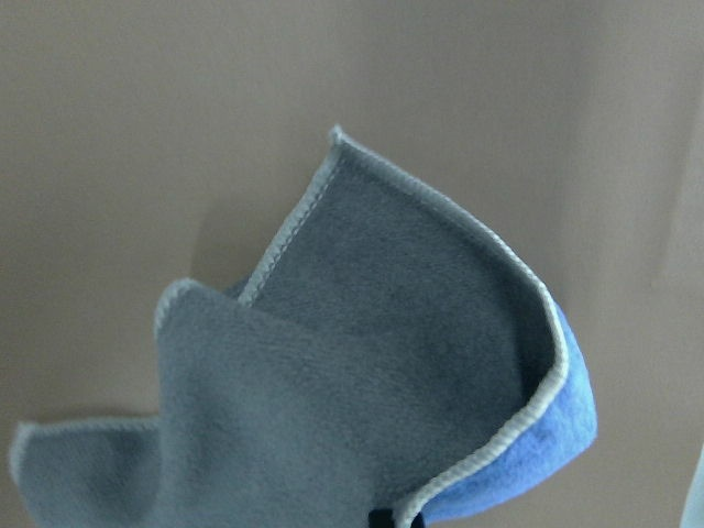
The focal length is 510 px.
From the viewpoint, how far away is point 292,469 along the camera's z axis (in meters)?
0.179

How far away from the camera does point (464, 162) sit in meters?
0.199

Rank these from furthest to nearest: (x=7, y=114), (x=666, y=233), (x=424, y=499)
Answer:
(x=666, y=233)
(x=7, y=114)
(x=424, y=499)

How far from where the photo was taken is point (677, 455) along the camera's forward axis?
0.215 meters

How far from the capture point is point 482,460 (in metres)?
0.161

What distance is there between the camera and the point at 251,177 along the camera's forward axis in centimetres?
19.4

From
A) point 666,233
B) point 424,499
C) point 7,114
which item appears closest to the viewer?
point 424,499

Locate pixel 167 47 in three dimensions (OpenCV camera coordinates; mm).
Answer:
(-68, -79, 187)

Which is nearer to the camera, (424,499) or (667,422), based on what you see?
(424,499)

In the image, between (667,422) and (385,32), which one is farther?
(667,422)

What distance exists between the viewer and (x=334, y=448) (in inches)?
6.96

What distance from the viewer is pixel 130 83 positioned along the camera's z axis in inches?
7.38

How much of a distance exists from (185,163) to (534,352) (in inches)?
5.78

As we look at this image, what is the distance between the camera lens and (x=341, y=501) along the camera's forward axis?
17.1 cm

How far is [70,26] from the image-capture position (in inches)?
7.24

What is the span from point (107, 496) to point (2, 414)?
51 millimetres

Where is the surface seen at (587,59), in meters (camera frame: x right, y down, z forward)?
(0.092, -0.079, 0.199)

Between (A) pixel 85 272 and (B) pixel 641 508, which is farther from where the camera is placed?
(B) pixel 641 508

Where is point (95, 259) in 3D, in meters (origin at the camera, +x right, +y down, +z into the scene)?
(-0.098, -0.001, 0.193)

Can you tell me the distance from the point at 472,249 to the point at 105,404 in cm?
15.5

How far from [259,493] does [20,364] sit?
4.11 inches

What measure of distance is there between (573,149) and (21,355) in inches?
9.02

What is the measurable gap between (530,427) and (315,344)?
80 mm
